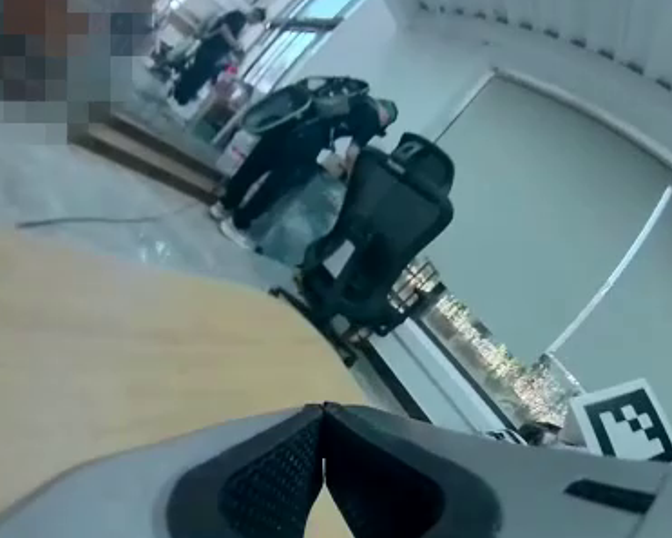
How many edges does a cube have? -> Twelve edges.
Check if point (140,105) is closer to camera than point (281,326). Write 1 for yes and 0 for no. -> 0
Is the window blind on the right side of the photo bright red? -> No, it is grey.
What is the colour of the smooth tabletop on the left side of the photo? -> Light tan, like pale wood.
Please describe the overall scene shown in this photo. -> The photo shows a tilted view of an indoor room, with the dark jaws of a gripper at the bottom edge and a pale wooden surface to the left. An office chair stands near a window with a lowered blind, and a person in dark clothing is bending over behind it. Another person is visible farther away, and a black-and-white square marker appears at the lower right.
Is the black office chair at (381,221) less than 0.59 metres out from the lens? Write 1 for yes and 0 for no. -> 0
